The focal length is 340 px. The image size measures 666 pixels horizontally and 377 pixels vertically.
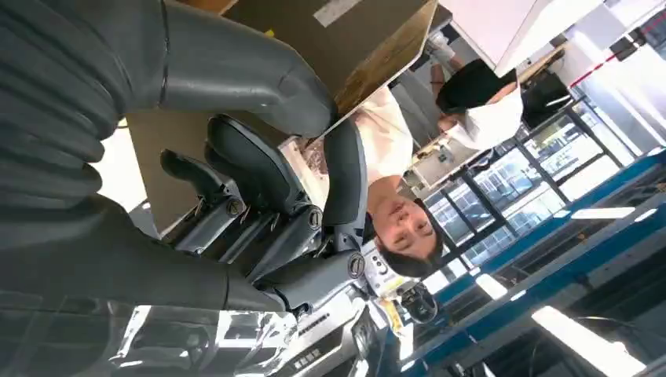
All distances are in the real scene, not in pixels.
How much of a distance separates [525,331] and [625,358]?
137.9 cm

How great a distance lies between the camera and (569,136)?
4.128 m

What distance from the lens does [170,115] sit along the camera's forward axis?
40.0 cm

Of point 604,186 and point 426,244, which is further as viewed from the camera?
point 604,186

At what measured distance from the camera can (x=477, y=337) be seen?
3624mm

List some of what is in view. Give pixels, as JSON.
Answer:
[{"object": "card", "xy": [309, 157]}]

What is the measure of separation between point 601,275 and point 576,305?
43.2cm

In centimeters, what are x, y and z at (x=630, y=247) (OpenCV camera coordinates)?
(295.8, 55.3, 335.4)

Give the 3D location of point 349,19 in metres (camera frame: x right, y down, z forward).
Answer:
(0.017, -0.182, 0.358)

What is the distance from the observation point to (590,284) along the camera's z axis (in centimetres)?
332.6

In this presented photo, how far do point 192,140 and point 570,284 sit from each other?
418.4 cm

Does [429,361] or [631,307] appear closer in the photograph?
[631,307]

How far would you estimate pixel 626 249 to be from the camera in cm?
336.6

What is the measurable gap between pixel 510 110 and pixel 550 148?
3024 millimetres

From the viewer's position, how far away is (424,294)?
2079mm

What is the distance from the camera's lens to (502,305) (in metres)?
3.749

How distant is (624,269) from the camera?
3211 millimetres

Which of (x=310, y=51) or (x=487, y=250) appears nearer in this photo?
(x=310, y=51)
